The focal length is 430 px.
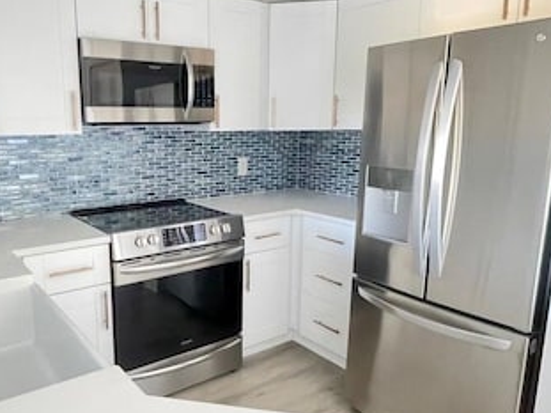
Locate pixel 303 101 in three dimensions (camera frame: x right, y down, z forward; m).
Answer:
(0.14, -0.65, 2.79)

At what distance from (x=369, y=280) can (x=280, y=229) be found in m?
0.70

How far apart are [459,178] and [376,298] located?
663 millimetres

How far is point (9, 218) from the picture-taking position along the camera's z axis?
6.93ft

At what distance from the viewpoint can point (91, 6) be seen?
2.02 meters

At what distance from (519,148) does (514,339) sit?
673mm

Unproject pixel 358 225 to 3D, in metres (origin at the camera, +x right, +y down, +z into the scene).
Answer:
(0.35, 0.09, 2.09)

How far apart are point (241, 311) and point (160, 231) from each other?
2.49ft

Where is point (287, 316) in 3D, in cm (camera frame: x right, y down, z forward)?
(4, 70, 281)

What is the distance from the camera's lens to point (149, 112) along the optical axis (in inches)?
87.1

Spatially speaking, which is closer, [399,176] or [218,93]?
[399,176]

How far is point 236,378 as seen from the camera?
8.20ft

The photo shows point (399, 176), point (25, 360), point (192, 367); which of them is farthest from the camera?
point (192, 367)

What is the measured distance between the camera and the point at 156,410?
0.70 m

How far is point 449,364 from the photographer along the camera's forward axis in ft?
6.14

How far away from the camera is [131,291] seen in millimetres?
1993

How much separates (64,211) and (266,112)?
1.39 m

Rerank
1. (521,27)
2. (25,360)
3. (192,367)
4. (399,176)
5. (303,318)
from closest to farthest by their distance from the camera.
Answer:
(25,360) < (521,27) < (399,176) < (192,367) < (303,318)

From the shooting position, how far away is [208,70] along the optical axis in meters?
2.44

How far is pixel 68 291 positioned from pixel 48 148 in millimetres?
874

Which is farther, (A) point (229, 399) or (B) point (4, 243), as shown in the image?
(A) point (229, 399)

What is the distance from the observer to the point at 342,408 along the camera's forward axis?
2332mm

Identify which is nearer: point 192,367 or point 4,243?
point 4,243
